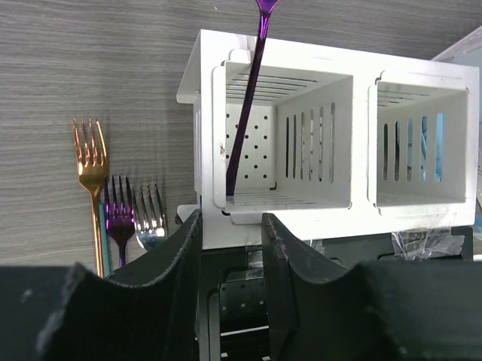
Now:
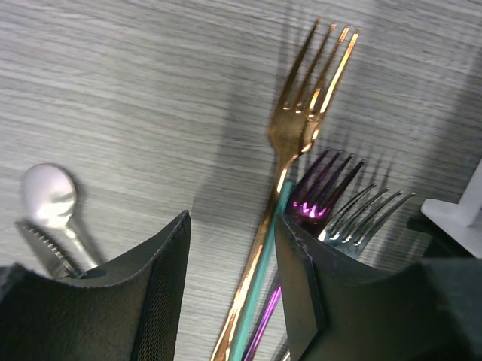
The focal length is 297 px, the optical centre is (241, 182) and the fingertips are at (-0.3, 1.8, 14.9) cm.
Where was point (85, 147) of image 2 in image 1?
out of view
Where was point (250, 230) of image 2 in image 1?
[90, 244]
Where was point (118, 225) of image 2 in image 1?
out of view
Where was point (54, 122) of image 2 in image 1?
out of view
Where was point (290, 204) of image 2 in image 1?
[107, 218]
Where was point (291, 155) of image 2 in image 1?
[97, 189]
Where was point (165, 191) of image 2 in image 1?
[23, 237]
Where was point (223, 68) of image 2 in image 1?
[40, 154]
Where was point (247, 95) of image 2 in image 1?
[59, 164]
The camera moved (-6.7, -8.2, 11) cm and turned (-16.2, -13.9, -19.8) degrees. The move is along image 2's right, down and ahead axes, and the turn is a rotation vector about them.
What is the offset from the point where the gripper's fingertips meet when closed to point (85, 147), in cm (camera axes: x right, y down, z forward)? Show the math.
Same point in image 1: out of view, so can't triangulate
Depth ≈ 14.3 cm
Right of the camera = (x − centre x) × depth ÷ focal length = (85 − 241) × 14.3 ÷ 297 = -7.5 cm
Down from the camera = (y − centre y) × depth ÷ focal length = (147 − 182) × 14.3 ÷ 297 = -1.7 cm
From the fingertips = (right, down, depth) − fingertips = (-7.5, -1.7, 14.3) − (-0.3, 1.8, 14.9) = (-7.2, -3.5, -0.6) cm
Would the fingertips close on that exact spot? no
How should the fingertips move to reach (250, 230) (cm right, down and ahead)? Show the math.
Same point in image 1: (90, 244)
Lens distortion: small
Without the rotation = (90, 244) rotated by (16.2, 13.9, 19.8) degrees = (174, 120)
Disparity in y = 120 − 230 = -110 px
Pixels from centre = 120 − 182 = -62 px
Depth = (focal length × move down − pixels from centre × move ahead) ÷ disparity = (297 × (-8.2) − (-62) × 11) ÷ (-110) = (-2435.4 − (-682)) ÷ (-110) = -1753.4 ÷ (-110) = 15.9 cm
Right of the camera = (x − centre x) × depth ÷ focal length = (250 − 241) × 15.9 ÷ 297 = 0.5 cm
Down from the camera = (y − centre y) × depth ÷ focal length = (230 − 182) × 15.9 ÷ 297 = 2.6 cm
From the fingertips = (right, down, depth) − fingertips = (0.5, 2.6, 15.9) − (-0.3, 1.8, 14.9) = (0.8, 0.8, 1.0) cm
Would the fingertips close on that exact spot? maybe
